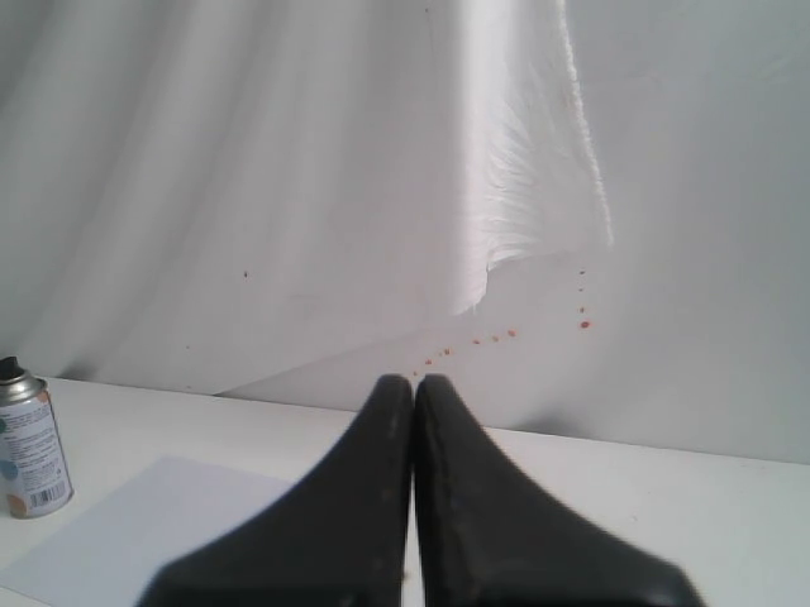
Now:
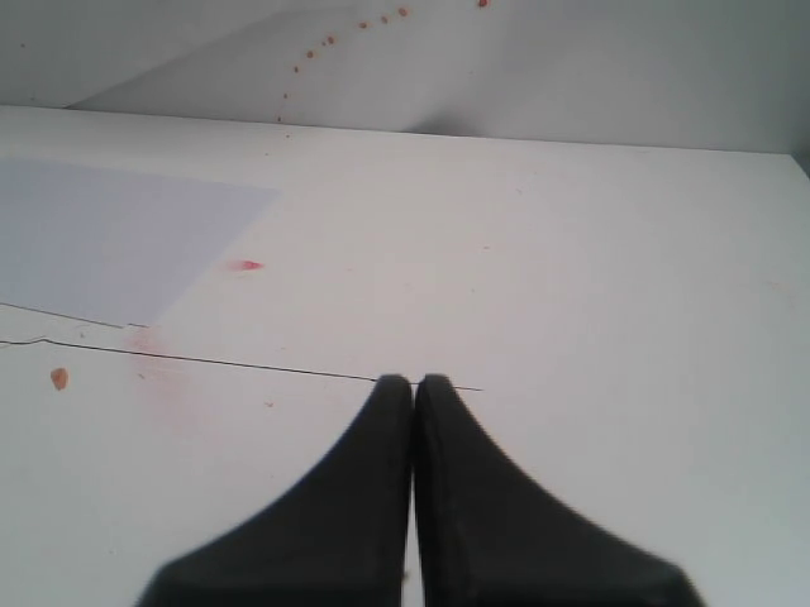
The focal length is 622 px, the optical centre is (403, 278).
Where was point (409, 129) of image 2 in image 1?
[519, 427]
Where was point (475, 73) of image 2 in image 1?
[582, 383]
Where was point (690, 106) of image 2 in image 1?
[807, 423]
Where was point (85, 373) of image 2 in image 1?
out of view
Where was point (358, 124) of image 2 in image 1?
hidden
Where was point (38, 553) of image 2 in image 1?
out of view
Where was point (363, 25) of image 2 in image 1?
[477, 342]
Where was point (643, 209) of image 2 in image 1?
[771, 549]
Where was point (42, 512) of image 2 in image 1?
out of view
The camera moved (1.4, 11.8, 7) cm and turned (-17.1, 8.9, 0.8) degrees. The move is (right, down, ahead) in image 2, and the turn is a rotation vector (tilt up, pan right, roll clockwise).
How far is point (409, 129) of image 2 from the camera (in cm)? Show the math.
Match in image 1: (519, 427)
Lens distortion: small
With the camera's turn undone = (519, 427) rotated by (17.1, -8.9, -0.8) degrees = (419, 236)
Disparity in y = 236 - 129 = 107 px
Pixels from centre = 236 - 278 = -42 px
Depth = (focal length * move down - pixels from centre * move ahead) / disparity = (622 * 11.8 - (-42) * 7) / 107 = (7339.6 - (-294)) / 107 = 7633.6 / 107 = 71.3 cm
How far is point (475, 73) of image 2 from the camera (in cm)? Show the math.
Match in image 1: (582, 383)
Lens distortion: small
With the camera's turn undone = (582, 383) rotated by (17.1, -8.9, -0.8) degrees = (480, 193)
Disparity in y = 193 - 73 = 120 px
Pixels from centre = 193 - 278 = -85 px
Depth = (focal length * move down - pixels from centre * move ahead) / disparity = (622 * 11.8 - (-85) * 7) / 120 = (7339.6 - (-595)) / 120 = 7934.6 / 120 = 66.1 cm
